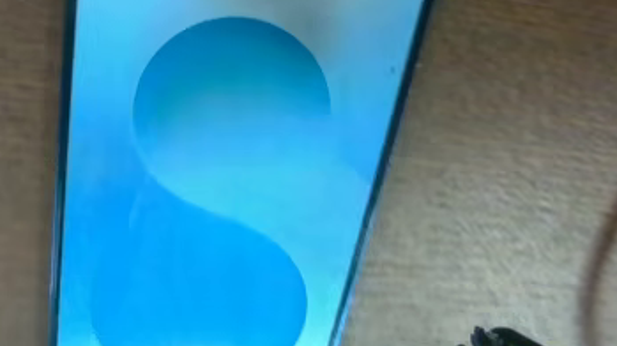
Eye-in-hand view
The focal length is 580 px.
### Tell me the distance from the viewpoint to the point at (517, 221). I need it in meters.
About 0.167 meters.

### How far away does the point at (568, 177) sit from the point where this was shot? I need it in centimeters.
About 16.5 centimeters.

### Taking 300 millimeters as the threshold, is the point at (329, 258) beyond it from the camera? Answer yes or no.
No.

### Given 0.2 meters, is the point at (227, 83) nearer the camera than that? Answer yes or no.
Yes.

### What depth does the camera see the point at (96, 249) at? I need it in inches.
About 5.4 inches.

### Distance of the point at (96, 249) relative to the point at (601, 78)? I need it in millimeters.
About 133 millimeters.

